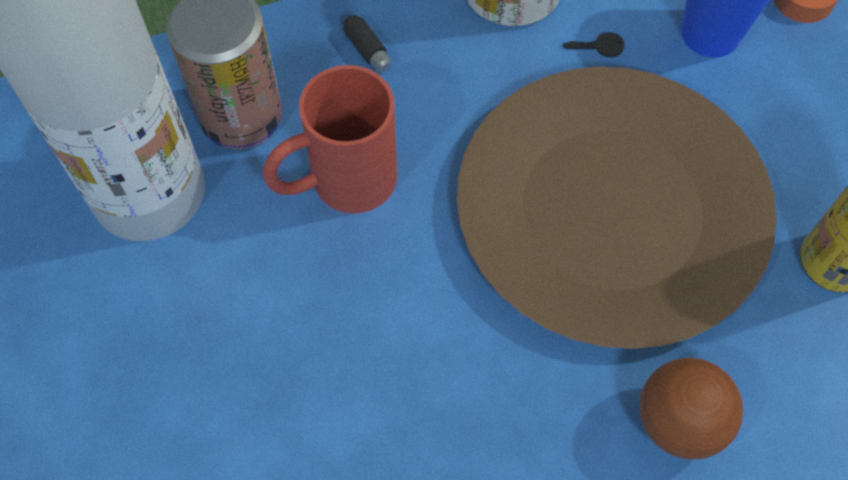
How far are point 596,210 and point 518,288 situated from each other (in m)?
0.094

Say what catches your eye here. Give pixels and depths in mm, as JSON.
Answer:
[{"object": "can", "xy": [226, 69], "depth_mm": 691}, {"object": "ball", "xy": [691, 408], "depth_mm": 633}]

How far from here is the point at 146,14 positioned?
1313 millimetres

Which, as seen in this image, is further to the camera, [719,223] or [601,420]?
[719,223]

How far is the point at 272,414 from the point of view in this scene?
2.286 feet

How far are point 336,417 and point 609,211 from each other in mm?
257

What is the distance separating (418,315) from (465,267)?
0.052 m

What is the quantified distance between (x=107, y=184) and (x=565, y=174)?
33.8 centimetres

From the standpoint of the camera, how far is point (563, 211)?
0.762m

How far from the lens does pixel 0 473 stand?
0.678 meters

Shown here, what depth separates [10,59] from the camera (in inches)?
21.78

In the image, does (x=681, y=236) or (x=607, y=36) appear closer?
(x=681, y=236)

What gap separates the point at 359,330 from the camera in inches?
28.49

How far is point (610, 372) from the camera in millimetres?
711

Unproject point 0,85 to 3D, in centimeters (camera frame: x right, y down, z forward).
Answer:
(-34.4, -12.5, 81.5)

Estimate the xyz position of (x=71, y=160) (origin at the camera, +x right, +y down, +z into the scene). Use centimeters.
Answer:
(-22.9, -5.2, 65.3)

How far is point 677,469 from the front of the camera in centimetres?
68.1

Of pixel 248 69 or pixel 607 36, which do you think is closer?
pixel 248 69
